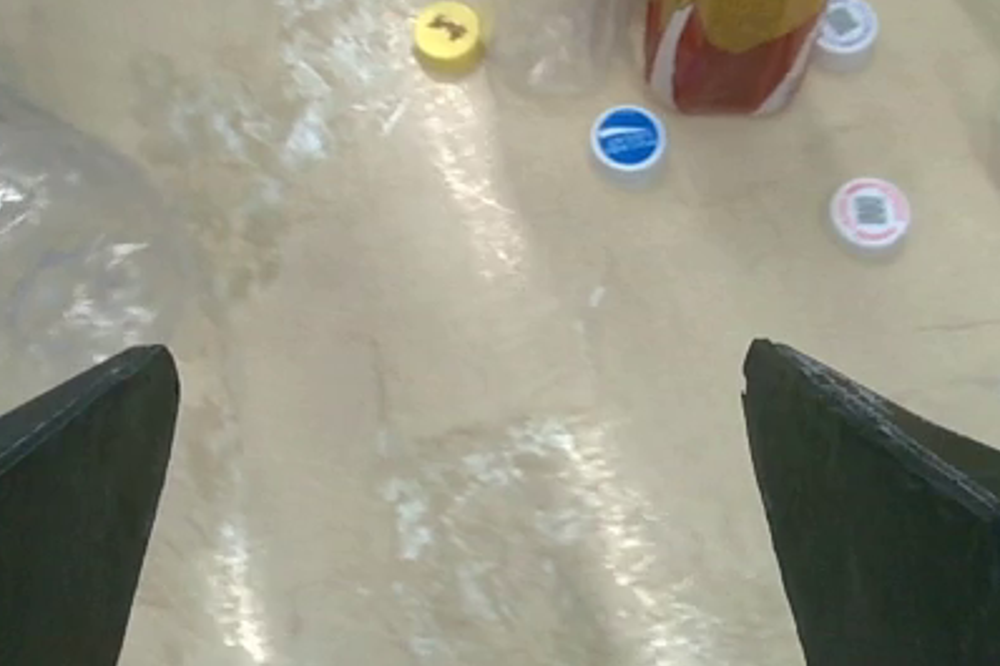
Prompt: If the yellow cap located at [448, 38] were pushed straight toward the white cap located at [873, 214], which way would it move from the camera's view, left or right?
Response: Right.

Prompt: Relative to the white cap located at [873, 214], is a leftward gripper move in the camera view a move toward or away from it?
Response: Away from.

Prompt: If the photo were rotated 90 degrees clockwise, which would be further right: the yellow cap located at [448, 38] or the white cap located at [873, 214]?
Response: The yellow cap.

